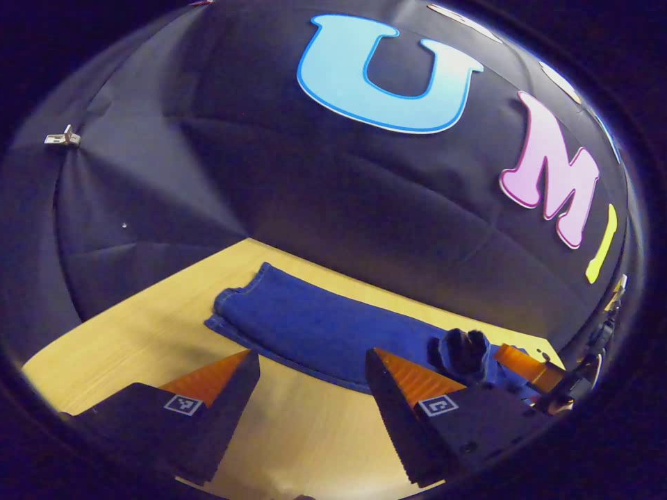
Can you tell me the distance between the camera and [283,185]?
1.214ft

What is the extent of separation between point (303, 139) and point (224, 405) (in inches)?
14.98

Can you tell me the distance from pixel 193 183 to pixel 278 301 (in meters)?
0.33

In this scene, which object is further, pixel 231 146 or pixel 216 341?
pixel 231 146

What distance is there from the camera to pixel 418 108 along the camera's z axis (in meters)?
0.25

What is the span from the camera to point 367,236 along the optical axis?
395 millimetres

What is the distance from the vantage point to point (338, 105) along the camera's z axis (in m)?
0.27

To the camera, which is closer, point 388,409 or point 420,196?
point 388,409

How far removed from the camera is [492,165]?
11.00 inches

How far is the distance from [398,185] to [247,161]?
0.27 m

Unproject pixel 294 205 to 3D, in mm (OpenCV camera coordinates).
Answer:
(-70, -91, 390)

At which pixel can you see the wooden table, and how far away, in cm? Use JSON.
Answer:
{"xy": [148, 326], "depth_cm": 18.0}

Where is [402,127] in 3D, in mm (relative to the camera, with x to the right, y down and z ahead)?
(110, -211, 280)

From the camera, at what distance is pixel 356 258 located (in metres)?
0.43

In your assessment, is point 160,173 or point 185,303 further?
point 160,173

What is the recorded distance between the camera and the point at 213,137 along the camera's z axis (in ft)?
1.08

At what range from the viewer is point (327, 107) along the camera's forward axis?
28.1 cm

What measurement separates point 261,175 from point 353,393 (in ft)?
1.33
